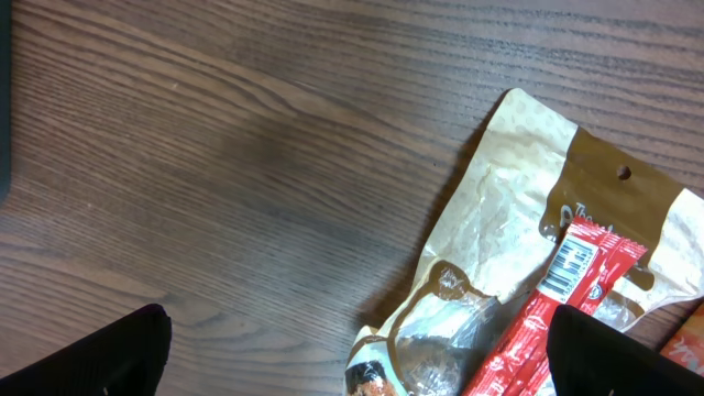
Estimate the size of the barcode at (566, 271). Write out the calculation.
Actual size ≈ 3.2 cm
Endpoints: (552, 297), (583, 241)
Apparent size = √((583 − 552)² + (297 − 241)²) = 64 px
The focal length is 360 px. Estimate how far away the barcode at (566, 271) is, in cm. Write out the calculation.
Depth = focal length × actual size / apparent size = 360 × 3.2 / 64 = 18.0 cm
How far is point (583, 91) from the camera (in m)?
0.19
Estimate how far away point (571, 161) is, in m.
0.19
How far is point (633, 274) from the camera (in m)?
0.18
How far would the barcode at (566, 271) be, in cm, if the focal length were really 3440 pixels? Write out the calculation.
Depth = focal length × actual size / apparent size = 3440 × 3.2 / 64 = 172.0 cm
